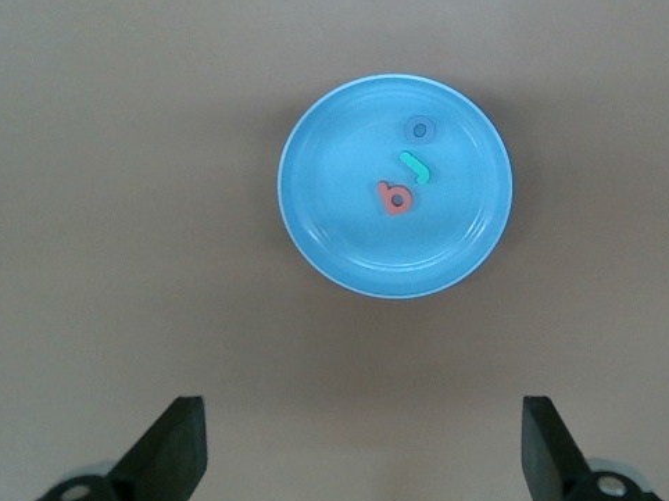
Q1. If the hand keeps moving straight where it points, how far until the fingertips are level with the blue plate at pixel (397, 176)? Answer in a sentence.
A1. Ignoring sideways offset, the blue plate at pixel (397, 176) is ahead of the fingertips along the gripper's pointing direction by 31.0 centimeters.

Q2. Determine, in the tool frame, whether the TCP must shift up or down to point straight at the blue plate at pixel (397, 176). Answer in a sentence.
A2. In the gripper's frame, the vertical direction toward the blue plate at pixel (397, 176) is up.

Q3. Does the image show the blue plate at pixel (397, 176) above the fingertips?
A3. Yes.

